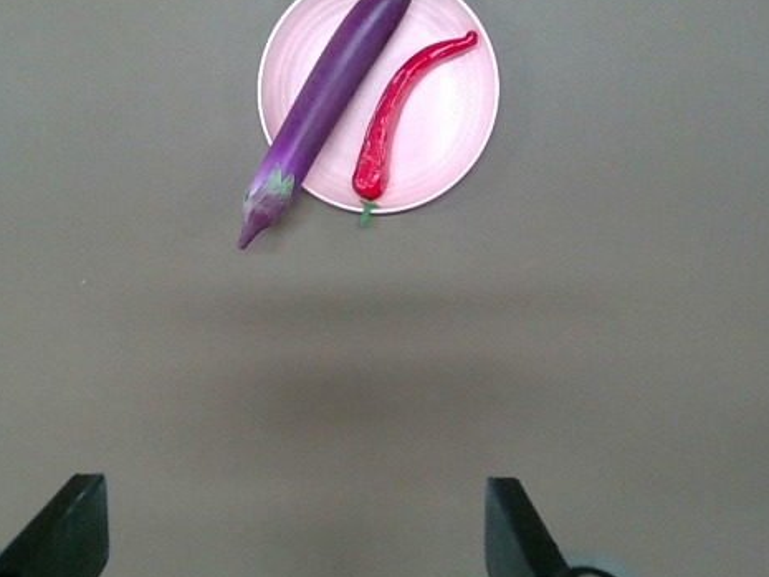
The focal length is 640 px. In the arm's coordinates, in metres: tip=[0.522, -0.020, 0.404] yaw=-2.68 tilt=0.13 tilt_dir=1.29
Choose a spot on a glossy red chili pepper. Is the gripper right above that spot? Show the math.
Glossy red chili pepper: at (372, 166)
Going straight down, the gripper lands at: (367, 235)
Offset right in the image ~ 0.006 m
Offset up in the image ~ 0.061 m
Image right, in the arm's axes = (cos(yaw), sin(yaw)) = (cos(-2.68), sin(-2.68)) = (-0.895, -0.445)
Image up, in the arm's axes = (-sin(yaw), cos(yaw)) = (0.445, -0.895)
Move = offset right * image right + offset up * image up = 0.006 * (-0.895, -0.445) + 0.061 * (0.445, -0.895) = (0.022, -0.057) m
Target = tip + move = (0.522, -0.020) + (0.022, -0.057) = (0.544, -0.077) m
Length of the move = sqrt(0.022**2 + (-0.057)**2) = 0.061 m
Lined up (within 0.02 m)? 0.061 >= 0.02, so no
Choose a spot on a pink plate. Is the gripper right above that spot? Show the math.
Pink plate: at (450, 109)
Going straight down, the gripper lands at: (367, 235)
Offset right in the image ~ 0.070 m
Offset up in the image ~ 0.104 m
Image right, in the arm's axes = (cos(yaw), sin(yaw)) = (cos(-2.68), sin(-2.68)) = (-0.895, -0.445)
Image up, in the arm's axes = (-sin(yaw), cos(yaw)) = (0.445, -0.895)
Move = offset right * image right + offset up * image up = 0.070 * (-0.895, -0.445) + 0.104 * (0.445, -0.895) = (-0.016, -0.124) m
Target = tip + move = (0.522, -0.020) + (-0.016, -0.124) = (0.506, -0.144) m
Length of the move = sqrt((-0.016)**2 + (-0.124)**2) = 0.125 m
Lined up (within 0.02 m)? 0.125 >= 0.02, so no
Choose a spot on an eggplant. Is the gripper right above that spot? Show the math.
Eggplant: at (369, 25)
Going straight down, the gripper lands at: (367, 235)
Offset right in the image ~ 0.005 m
Offset up in the image ~ 0.170 m
Image right, in the arm's axes = (cos(yaw), sin(yaw)) = (cos(-2.68), sin(-2.68)) = (-0.895, -0.445)
Image up, in the arm's axes = (-sin(yaw), cos(yaw)) = (0.445, -0.895)
Move = offset right * image right + offset up * image up = 0.005 * (-0.895, -0.445) + 0.170 * (0.445, -0.895) = (0.071, -0.154) m
Target = tip + move = (0.522, -0.020) + (0.071, -0.154) = (0.593, -0.174) m
Length of the move = sqrt(0.071**2 + (-0.154)**2) = 0.170 m
Lined up (within 0.02 m)? 0.170 >= 0.02, so no
